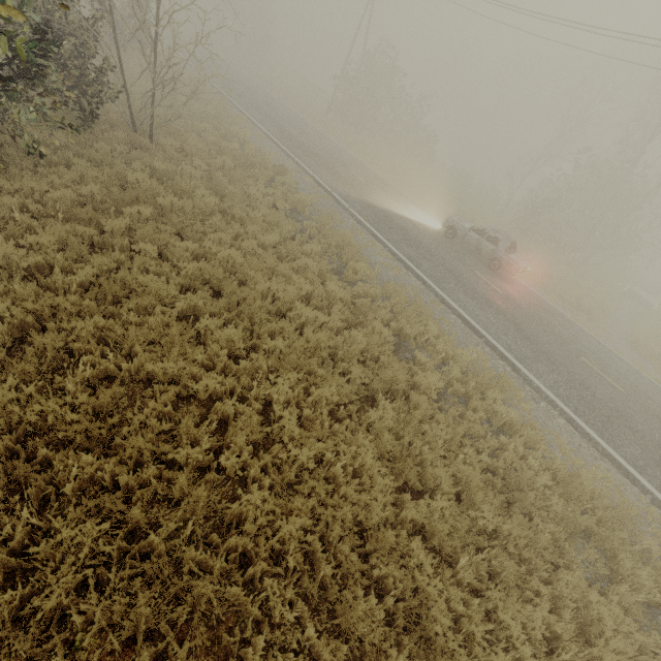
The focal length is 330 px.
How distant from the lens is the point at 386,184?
20531 mm

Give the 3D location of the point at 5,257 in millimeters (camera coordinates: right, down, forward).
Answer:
(-5352, -1200, 5445)

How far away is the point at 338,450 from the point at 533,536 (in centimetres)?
328

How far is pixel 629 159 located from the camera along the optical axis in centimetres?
2053

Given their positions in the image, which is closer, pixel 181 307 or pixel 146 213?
pixel 181 307

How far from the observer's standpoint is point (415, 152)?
106 feet

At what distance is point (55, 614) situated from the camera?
302cm

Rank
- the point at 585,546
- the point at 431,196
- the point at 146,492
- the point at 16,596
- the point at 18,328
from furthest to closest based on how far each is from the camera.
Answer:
1. the point at 431,196
2. the point at 585,546
3. the point at 18,328
4. the point at 146,492
5. the point at 16,596

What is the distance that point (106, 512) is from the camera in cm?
365

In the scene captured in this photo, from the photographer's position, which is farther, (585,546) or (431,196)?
(431,196)

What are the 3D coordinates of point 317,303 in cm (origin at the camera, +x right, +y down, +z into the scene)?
(-32, -68, 818)

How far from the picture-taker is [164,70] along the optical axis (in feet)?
68.9

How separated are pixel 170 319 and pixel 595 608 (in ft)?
25.6

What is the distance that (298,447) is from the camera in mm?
4984

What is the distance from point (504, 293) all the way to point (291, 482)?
11.9 metres

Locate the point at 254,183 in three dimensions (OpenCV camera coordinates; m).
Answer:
(-2.82, -5.48, 12.30)

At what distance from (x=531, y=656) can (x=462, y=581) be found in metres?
1.20

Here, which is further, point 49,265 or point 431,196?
point 431,196

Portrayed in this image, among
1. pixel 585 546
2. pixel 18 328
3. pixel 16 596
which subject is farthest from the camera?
pixel 585 546

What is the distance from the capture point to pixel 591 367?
1097 cm

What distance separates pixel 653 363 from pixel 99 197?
21344 millimetres

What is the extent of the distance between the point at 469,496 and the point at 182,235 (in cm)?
821
